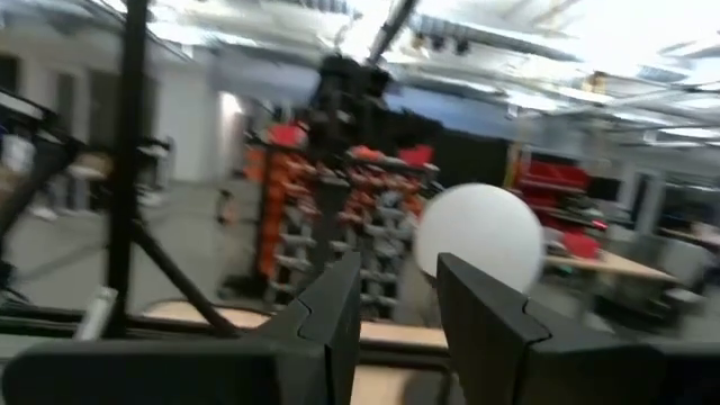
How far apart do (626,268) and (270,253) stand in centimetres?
243.4

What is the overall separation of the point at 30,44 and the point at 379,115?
5.756 m

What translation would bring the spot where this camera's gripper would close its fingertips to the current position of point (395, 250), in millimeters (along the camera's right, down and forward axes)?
(206, 278, 2230)

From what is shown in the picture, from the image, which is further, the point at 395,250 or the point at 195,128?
the point at 195,128

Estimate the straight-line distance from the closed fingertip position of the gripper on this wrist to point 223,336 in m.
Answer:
0.685

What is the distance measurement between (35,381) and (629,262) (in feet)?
10.780

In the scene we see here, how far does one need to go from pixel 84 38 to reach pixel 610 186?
6.490m

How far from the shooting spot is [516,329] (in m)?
0.062

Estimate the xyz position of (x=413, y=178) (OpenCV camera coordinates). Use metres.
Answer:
(0.328, -0.165, 2.306)

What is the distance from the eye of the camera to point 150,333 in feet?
2.247

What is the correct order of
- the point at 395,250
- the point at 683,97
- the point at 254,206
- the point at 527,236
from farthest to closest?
the point at 683,97 > the point at 254,206 > the point at 395,250 > the point at 527,236

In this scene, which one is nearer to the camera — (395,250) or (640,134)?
(395,250)

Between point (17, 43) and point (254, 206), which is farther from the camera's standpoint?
point (17, 43)

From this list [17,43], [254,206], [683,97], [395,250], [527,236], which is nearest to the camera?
[527,236]

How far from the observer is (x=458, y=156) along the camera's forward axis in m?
4.460

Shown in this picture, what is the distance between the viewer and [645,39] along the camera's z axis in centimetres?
382.5

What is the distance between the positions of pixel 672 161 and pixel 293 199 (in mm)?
5428

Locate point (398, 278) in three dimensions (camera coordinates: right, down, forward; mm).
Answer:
(241, 482, 2359)

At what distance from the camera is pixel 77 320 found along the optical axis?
68.1cm

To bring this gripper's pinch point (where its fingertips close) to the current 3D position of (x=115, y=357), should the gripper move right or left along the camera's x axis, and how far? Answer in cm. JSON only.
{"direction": "left", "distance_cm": 3.4}

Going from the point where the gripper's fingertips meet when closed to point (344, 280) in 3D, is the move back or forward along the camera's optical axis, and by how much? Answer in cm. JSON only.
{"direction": "back", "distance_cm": 2.6}

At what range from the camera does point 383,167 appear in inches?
90.40

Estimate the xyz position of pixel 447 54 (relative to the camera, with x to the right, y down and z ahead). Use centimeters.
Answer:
(115.6, -202.7, 488.6)

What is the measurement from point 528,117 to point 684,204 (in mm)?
2435

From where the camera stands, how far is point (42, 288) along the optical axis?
95.57 inches

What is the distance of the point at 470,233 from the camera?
532mm

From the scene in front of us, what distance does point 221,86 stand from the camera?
5236 mm
